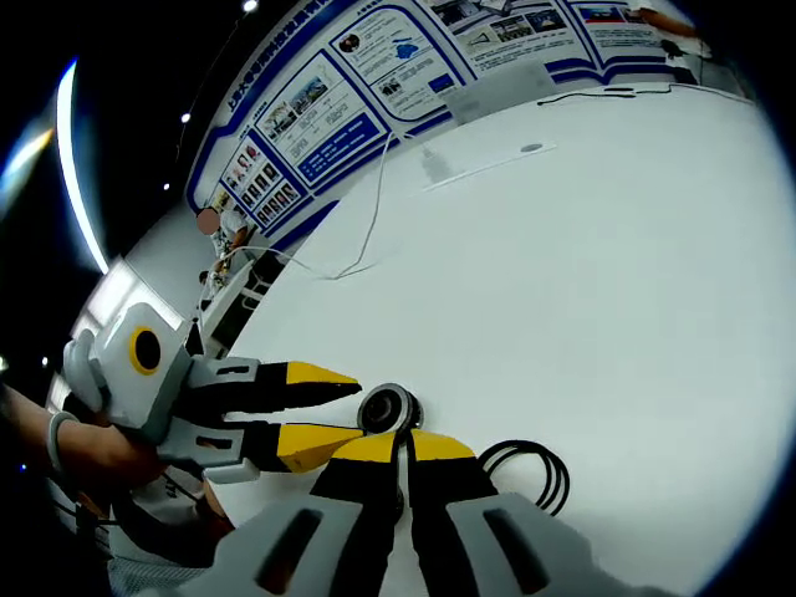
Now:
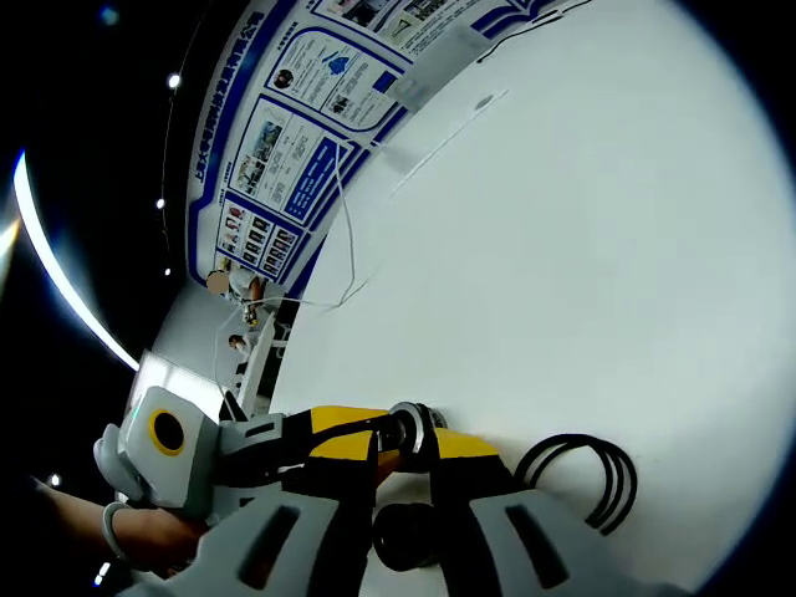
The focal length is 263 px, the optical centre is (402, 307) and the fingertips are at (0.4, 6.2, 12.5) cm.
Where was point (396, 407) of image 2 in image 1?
[383, 386]
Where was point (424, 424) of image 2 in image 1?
[408, 407]
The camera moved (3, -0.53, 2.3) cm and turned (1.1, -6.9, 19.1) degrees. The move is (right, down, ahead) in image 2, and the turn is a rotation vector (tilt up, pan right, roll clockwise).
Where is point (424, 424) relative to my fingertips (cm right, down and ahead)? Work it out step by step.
Same point in image 1: (408, 407)
Lens distortion: small
Corrected for the turn = (408, 407) rotated by (-1.1, 6.9, -19.1) degrees = (474, 402)
Parallax in x = 474 - 424 = 50 px
Pixels from centre = 474 - 402 = 72 px
Depth = (focal length * move right - pixels from centre * move ahead) / parallax = (263 * 3 - 72 * 2.3) / 50 = (789 - 165.6) / 50 = 623.4 / 50 = 12.5 cm
Right of the camera ~ 1.1 cm
Down from the camera ~ 6.0 cm
Offset = (right, down, depth) - fingertips = (1.1, 6.0, 12.5) - (0.4, 6.2, 12.5) = (0.7, -0.2, 0.0) cm
Between the fingers? yes
